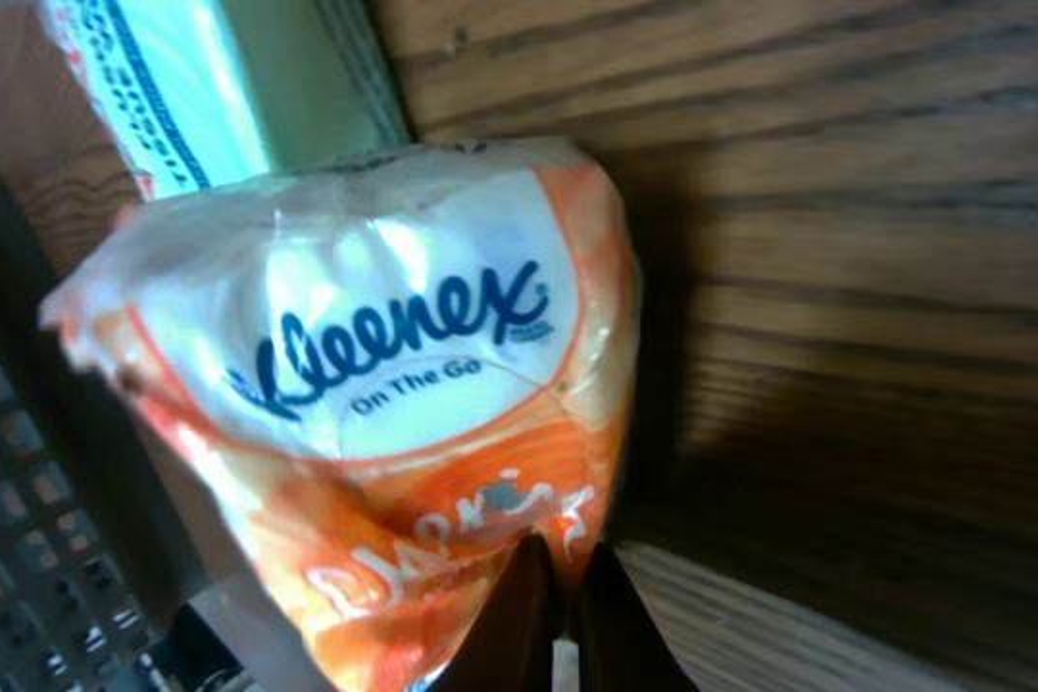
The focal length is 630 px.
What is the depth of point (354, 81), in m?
0.09
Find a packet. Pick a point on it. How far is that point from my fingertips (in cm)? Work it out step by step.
Where the fingertips would meet: pixel (571, 572), depth: about 9.5 cm
Packet: pixel (354, 320), depth: about 6.4 cm
Forward = object depth - fingertip depth = 6.4 - 9.5 = -3.1 cm
Right of the fingertips: about -2.2 cm
Down from the fingertips: about -3.7 cm
Straight-line distance = sqrt(forward^2 + right^2 + down^2) = sqrt((-3.1)^2 + (-2.2)^2 + (-3.7)^2) = 5.3 cm
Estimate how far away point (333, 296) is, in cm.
6.3
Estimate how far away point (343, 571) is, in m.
0.08
